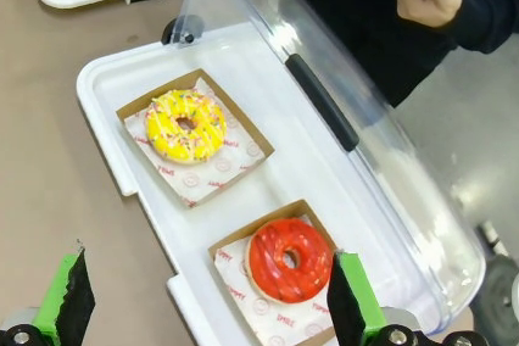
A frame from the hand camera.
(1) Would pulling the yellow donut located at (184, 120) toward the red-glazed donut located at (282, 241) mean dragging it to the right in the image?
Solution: yes
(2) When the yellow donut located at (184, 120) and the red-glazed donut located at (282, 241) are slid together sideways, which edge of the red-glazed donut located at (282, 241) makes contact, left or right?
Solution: left
